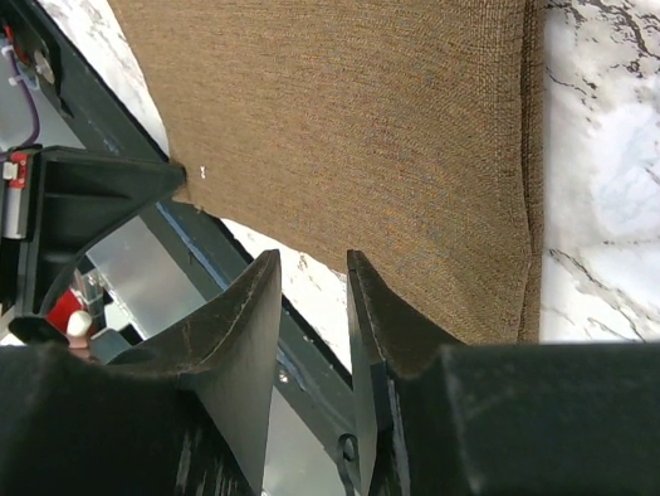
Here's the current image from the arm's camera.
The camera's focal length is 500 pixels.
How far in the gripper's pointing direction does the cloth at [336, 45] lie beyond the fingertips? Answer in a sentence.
The gripper's remaining advance to be level with the cloth at [336, 45] is 7.5cm.
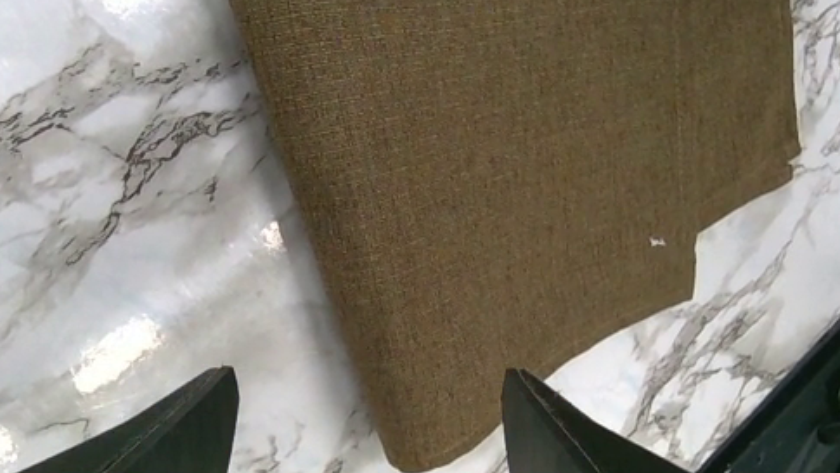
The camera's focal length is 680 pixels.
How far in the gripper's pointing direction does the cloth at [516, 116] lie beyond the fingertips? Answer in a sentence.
The gripper's remaining advance to be level with the cloth at [516, 116] is 14.4cm.
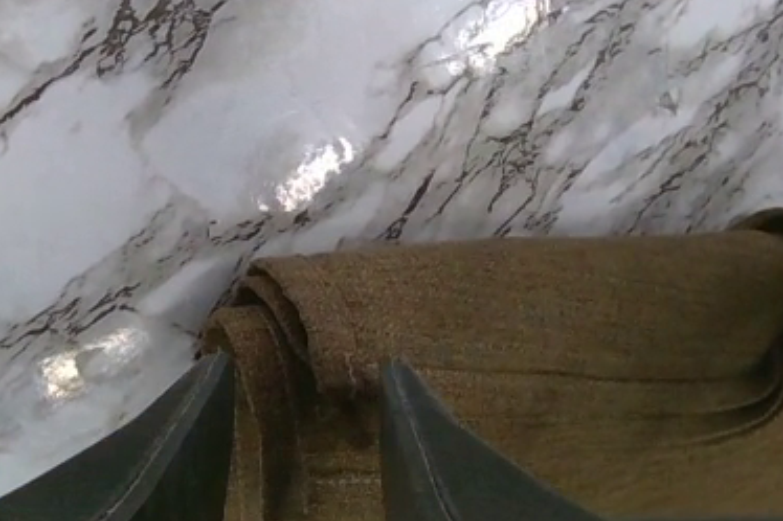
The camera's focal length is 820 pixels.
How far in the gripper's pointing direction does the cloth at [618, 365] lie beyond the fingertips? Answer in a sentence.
The gripper's remaining advance to be level with the cloth at [618, 365] is 4.0cm.
